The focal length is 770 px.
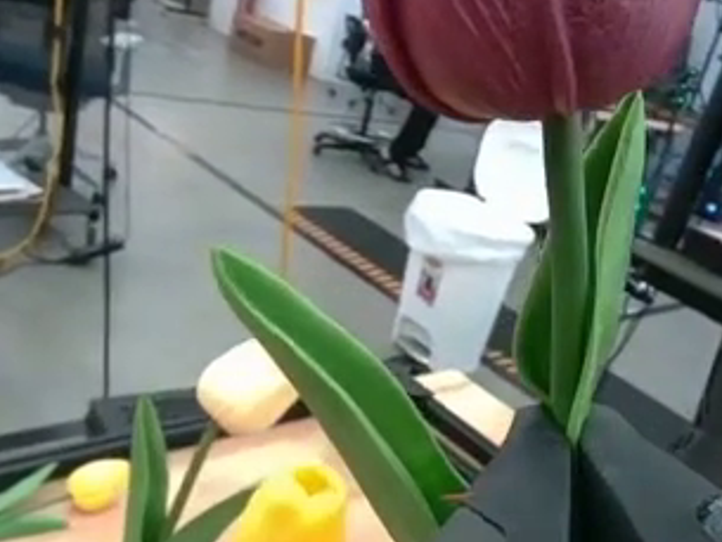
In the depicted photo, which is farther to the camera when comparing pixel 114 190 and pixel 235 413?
pixel 114 190

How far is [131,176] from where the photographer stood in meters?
4.065

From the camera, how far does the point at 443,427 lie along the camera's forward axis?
0.854 meters

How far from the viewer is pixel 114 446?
27.33 inches

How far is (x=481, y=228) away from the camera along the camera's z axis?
277.1 centimetres

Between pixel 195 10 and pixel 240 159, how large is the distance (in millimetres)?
2335

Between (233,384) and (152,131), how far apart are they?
4.671m

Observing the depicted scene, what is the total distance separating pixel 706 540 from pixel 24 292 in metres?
2.956

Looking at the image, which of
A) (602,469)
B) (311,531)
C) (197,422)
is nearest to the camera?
(602,469)

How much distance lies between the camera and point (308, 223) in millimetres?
4099

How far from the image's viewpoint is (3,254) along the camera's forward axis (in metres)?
2.910

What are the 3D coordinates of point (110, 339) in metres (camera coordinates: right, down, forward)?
(-0.795, 0.228, 2.631)

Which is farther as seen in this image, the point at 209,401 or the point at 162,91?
the point at 162,91

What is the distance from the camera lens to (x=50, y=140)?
10.620ft

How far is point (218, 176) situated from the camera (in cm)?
440.3

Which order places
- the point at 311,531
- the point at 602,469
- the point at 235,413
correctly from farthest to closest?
1. the point at 235,413
2. the point at 311,531
3. the point at 602,469

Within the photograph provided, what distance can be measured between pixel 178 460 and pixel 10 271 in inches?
95.41

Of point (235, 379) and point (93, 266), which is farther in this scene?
point (93, 266)

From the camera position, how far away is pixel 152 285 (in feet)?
9.992

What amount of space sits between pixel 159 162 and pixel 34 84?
1221 mm

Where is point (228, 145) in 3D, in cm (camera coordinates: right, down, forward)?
(-76.0, -73.6, 480.0)

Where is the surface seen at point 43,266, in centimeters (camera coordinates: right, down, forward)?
(-112.3, -0.9, 298.7)

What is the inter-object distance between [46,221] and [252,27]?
352.6cm
